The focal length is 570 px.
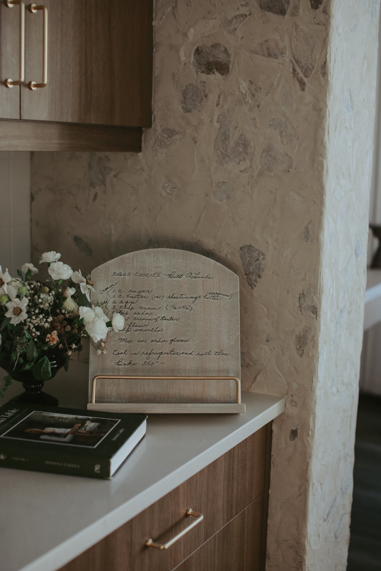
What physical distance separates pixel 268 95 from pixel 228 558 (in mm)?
1081

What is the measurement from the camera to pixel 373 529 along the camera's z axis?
227cm

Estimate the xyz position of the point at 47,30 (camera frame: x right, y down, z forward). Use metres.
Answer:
(-0.29, -0.52, 1.15)

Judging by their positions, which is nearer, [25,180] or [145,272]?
[145,272]

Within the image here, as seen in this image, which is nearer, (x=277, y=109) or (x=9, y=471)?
(x=9, y=471)

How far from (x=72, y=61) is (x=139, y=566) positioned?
3.43ft

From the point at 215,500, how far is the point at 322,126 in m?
0.86

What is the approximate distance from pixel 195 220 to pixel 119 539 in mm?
798

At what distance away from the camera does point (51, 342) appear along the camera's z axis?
122 cm

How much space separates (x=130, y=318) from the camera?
53.7 inches

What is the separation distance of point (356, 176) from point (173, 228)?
49cm

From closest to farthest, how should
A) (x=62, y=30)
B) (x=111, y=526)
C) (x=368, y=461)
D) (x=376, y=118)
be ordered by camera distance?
(x=111, y=526), (x=62, y=30), (x=368, y=461), (x=376, y=118)

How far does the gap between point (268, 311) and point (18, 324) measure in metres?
0.59

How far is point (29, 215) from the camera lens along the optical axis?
5.77ft

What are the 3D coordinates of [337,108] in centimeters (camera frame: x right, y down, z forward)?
(34, -41, 130)

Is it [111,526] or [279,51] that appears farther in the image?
[279,51]

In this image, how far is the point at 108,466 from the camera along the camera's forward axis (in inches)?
40.0

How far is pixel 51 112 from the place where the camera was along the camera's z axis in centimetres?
122

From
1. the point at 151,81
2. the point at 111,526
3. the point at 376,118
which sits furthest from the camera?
the point at 376,118

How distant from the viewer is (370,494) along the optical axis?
2.55m

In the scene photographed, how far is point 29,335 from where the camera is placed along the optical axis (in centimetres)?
121

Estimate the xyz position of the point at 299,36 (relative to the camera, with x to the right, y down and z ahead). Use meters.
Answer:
(0.25, -0.56, 1.27)

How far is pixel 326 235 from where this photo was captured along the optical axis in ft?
4.34
